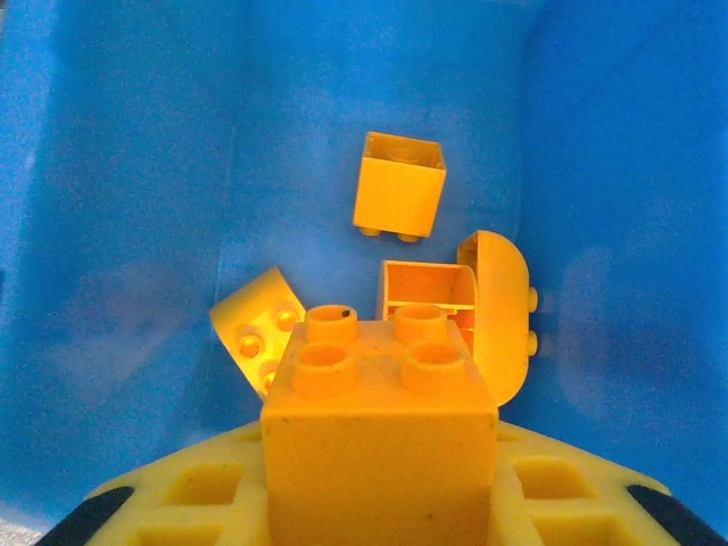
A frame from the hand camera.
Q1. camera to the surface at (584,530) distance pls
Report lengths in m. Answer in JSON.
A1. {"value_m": 0.053}

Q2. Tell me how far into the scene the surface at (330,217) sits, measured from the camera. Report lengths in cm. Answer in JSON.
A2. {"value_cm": 19.1}

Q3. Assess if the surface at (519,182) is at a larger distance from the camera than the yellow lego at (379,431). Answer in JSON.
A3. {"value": true}

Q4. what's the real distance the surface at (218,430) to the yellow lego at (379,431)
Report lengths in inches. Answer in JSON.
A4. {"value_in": 5.4}

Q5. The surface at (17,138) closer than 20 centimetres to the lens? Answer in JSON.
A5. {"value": true}

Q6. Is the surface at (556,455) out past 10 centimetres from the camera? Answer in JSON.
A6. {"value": false}

